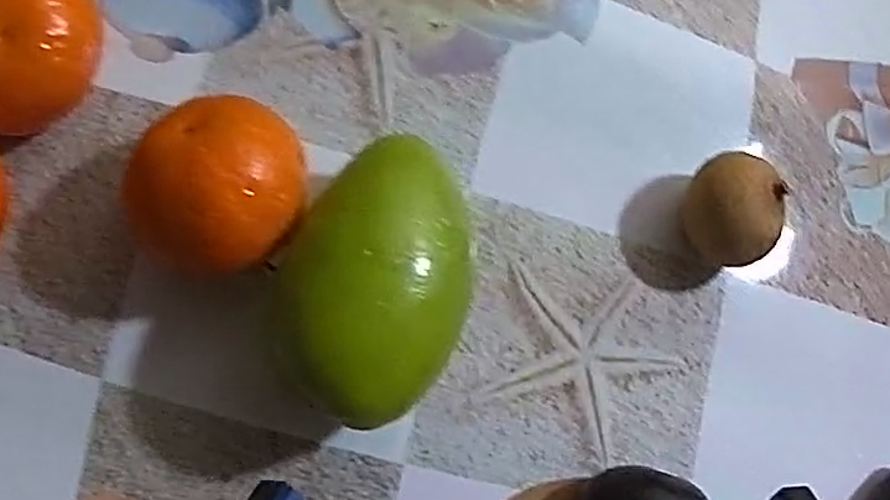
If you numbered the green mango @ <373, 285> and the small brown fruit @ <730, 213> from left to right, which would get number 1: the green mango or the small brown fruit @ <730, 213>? The green mango
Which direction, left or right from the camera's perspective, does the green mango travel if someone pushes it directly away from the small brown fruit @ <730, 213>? Left
